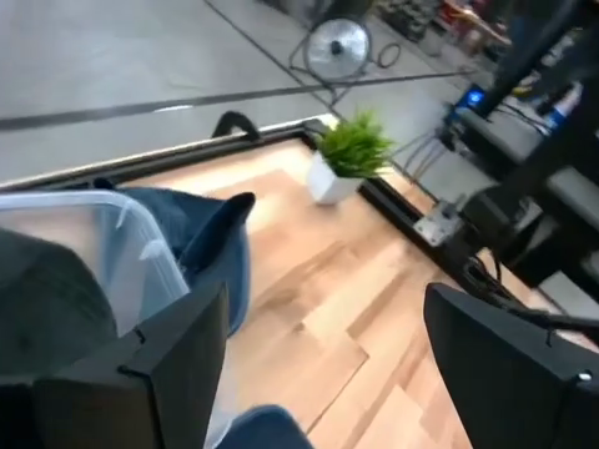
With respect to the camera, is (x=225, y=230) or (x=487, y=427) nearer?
(x=487, y=427)

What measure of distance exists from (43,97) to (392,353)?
1969 mm

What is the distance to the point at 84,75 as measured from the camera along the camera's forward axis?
6.762 feet

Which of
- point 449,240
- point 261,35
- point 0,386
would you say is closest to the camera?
point 0,386

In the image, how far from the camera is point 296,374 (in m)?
0.430

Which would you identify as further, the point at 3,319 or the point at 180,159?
the point at 180,159

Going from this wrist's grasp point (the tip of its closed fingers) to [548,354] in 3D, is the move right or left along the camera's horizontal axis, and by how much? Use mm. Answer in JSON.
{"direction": "right", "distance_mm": 32}

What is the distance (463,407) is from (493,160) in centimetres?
98.8

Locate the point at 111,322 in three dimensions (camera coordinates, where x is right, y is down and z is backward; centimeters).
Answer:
(-13.5, 7.0, -28.7)

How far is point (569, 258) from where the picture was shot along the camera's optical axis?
3.016 feet

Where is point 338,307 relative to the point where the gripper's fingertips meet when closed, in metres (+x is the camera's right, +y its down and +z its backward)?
(0.042, 0.088, -0.419)

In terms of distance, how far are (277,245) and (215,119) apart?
1951mm

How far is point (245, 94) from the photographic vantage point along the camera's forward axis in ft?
8.857

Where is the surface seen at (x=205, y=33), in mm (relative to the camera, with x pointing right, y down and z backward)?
(-719, -1462, -3075)

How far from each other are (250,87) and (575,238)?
91.87 inches

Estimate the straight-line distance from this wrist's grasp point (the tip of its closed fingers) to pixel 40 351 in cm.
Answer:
25.7

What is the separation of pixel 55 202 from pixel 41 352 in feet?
0.343

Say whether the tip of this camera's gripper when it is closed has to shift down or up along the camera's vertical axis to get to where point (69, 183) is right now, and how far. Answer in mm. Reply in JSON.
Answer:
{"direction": "up", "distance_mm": 65}

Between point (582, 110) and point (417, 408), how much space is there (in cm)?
41.9

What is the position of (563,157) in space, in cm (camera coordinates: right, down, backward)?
(35.2, -8.9, -53.8)

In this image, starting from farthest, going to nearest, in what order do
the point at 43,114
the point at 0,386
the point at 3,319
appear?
the point at 43,114
the point at 3,319
the point at 0,386

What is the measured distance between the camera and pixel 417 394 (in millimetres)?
488

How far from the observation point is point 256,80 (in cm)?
292.6

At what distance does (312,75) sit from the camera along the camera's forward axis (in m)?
3.402

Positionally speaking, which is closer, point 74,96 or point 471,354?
point 471,354

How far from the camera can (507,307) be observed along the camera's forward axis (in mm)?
675

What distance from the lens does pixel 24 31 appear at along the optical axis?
81.53 inches
